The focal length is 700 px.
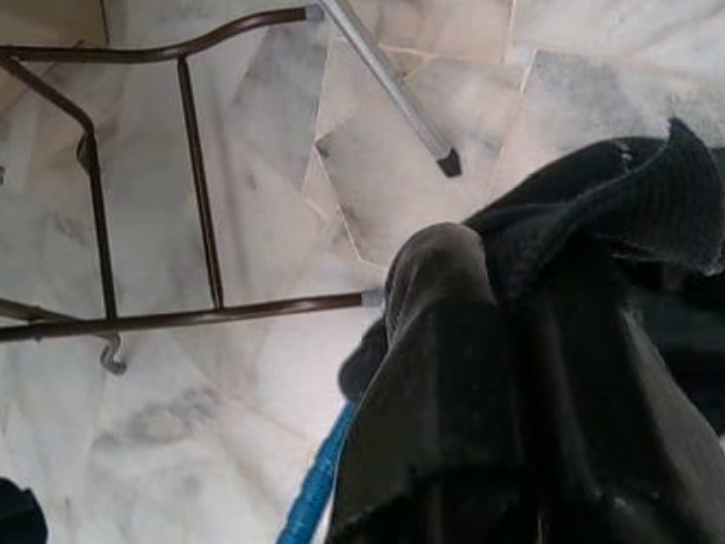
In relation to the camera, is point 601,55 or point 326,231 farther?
point 326,231

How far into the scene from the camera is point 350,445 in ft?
0.216

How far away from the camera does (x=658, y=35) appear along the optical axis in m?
0.752

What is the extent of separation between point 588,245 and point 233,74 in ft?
3.703

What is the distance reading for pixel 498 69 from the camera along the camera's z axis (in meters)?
0.865

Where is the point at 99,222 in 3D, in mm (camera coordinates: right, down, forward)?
(-408, -77, 1118)

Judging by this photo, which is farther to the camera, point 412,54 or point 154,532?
point 154,532

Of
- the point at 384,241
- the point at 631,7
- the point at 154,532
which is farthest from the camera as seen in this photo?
the point at 154,532

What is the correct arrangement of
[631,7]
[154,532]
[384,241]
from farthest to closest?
1. [154,532]
2. [384,241]
3. [631,7]

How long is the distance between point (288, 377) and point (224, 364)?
130mm

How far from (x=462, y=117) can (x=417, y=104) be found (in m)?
0.078

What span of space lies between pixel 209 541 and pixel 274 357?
329 millimetres

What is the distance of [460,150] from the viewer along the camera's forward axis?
89.7 cm

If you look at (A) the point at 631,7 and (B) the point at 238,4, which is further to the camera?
(B) the point at 238,4

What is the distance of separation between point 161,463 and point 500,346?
4.072ft

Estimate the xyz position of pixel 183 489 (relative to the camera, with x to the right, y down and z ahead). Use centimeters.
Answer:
(-29.1, 35.7, 117.8)

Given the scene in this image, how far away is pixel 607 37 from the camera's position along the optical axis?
0.786 metres

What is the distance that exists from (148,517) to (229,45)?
0.803 meters

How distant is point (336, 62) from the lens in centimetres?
101.0

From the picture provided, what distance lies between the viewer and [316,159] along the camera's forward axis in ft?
3.392

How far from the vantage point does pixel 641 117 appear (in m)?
0.765

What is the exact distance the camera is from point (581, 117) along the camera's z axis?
805mm

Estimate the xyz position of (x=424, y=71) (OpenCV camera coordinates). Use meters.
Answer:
(0.085, -0.271, 0.928)
